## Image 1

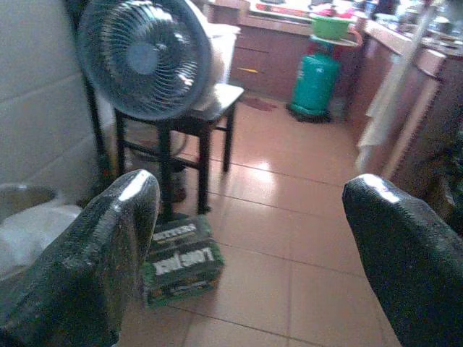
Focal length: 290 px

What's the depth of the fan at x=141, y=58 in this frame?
55.4 centimetres.
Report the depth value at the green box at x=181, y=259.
82.0 centimetres.
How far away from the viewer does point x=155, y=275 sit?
77.9 centimetres.
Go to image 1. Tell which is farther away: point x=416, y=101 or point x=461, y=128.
Point x=416, y=101.
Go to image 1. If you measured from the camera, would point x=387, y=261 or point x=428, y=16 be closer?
Point x=387, y=261.
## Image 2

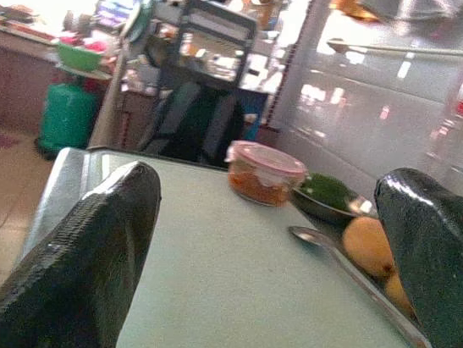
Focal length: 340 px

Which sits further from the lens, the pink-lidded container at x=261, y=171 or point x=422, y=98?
Point x=422, y=98.
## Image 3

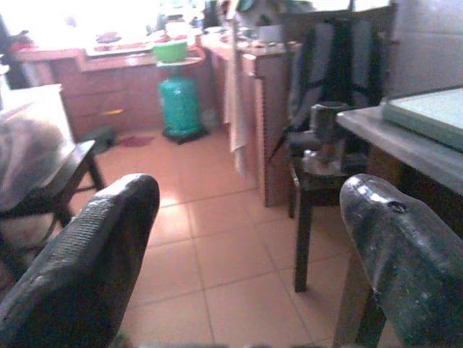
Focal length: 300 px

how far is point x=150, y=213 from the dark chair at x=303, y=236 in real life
81.9 centimetres.
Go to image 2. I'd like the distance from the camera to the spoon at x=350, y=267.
34.0 centimetres.
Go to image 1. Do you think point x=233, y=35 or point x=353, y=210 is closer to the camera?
Point x=353, y=210.
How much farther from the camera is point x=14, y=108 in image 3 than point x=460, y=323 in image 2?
74.4 centimetres.
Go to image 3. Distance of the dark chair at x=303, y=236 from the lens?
85.9 centimetres.
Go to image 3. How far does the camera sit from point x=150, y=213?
9.0 centimetres.
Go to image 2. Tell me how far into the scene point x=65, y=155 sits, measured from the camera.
43.5 centimetres.
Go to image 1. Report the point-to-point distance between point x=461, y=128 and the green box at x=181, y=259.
95.1 centimetres.
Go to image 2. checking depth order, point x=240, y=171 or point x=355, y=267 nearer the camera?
Point x=355, y=267.
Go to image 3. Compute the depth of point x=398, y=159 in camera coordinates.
32.3 centimetres.
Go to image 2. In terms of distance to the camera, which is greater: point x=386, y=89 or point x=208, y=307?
Point x=386, y=89.
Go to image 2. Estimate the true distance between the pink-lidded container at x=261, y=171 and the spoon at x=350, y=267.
15.7 centimetres.
